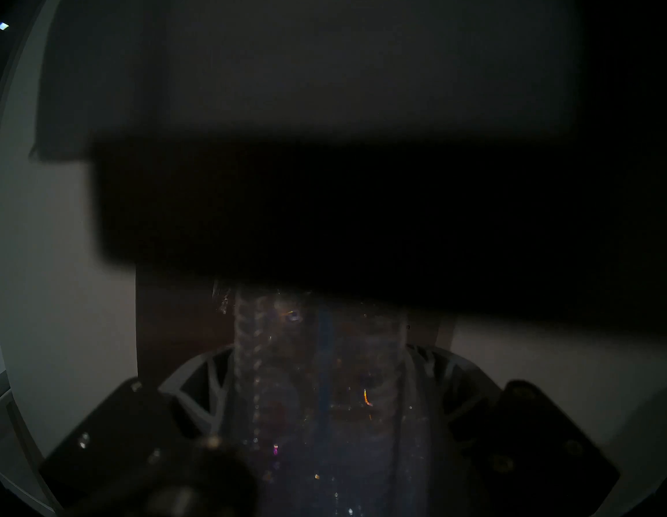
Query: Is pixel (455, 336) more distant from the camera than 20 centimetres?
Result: Yes.
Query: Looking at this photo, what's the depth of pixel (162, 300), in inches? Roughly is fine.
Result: Approx. 10 inches.
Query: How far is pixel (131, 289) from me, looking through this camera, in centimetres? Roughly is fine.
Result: Approx. 25 centimetres.
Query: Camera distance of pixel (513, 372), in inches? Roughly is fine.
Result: Approx. 14 inches.
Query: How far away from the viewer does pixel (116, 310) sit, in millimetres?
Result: Approx. 250 millimetres.
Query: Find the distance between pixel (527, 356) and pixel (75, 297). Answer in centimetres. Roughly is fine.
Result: Approx. 56 centimetres.
